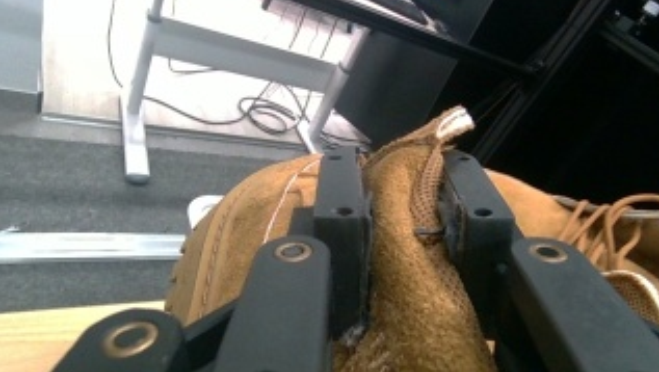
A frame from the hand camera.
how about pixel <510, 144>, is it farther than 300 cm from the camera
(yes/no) no
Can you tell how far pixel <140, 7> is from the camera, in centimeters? around 152.3 cm
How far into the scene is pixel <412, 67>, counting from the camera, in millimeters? around 1717 mm
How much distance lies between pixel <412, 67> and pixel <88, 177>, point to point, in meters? around 1.165 m
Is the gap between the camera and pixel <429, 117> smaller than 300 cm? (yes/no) yes
